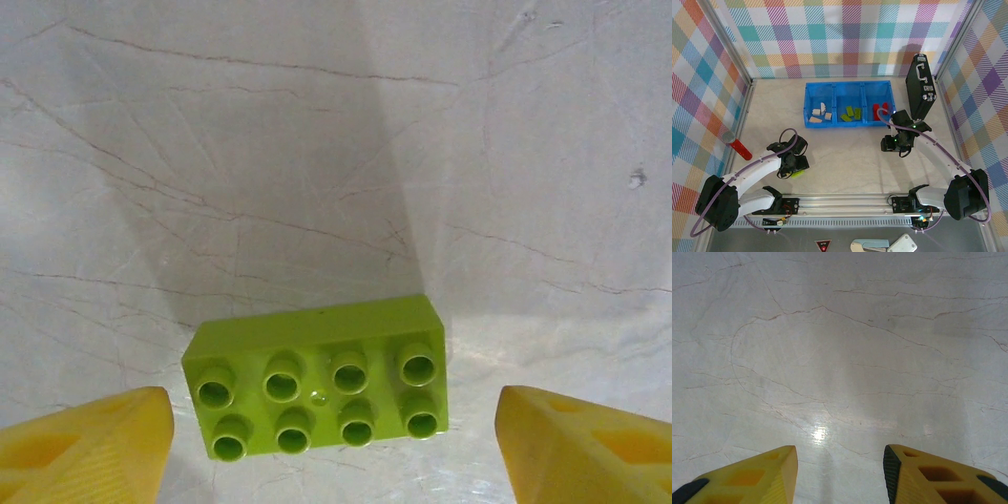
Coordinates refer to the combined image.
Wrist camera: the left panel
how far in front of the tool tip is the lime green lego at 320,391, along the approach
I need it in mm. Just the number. 8
